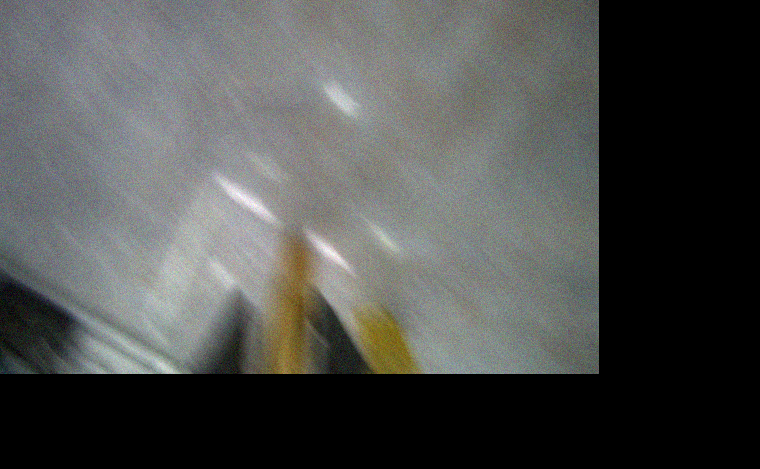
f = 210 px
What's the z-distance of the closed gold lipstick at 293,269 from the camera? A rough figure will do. 0.11 m
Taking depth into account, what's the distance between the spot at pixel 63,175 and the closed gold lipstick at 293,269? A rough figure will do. 0.17 m
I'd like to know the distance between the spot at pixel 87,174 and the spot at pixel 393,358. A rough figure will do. 0.21 m
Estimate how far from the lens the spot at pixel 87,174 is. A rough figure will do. 0.14 m
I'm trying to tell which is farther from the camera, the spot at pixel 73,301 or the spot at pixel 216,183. the spot at pixel 73,301
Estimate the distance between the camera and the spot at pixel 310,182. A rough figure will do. 0.12 m
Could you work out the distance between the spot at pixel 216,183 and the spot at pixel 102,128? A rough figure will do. 0.08 m
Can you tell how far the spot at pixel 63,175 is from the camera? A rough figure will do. 0.14 m
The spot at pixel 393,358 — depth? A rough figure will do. 0.11 m
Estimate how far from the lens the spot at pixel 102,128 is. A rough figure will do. 0.13 m
